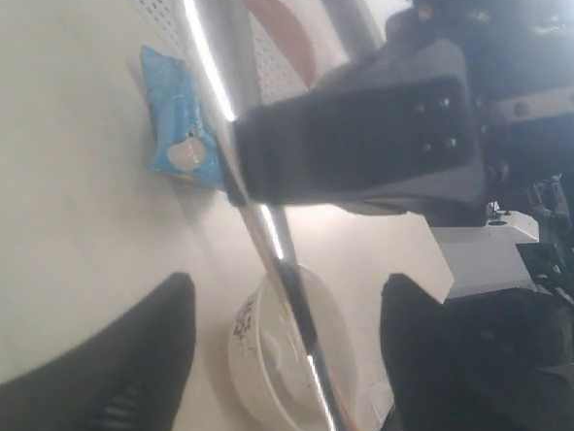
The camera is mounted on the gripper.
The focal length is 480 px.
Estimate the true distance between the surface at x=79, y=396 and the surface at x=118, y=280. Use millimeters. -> 270
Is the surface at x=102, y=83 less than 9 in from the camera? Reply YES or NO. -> NO
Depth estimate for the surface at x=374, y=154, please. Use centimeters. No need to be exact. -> 13
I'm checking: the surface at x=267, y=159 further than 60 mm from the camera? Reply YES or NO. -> YES
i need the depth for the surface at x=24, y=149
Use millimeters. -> 296
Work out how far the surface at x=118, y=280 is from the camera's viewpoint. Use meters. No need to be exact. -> 0.32
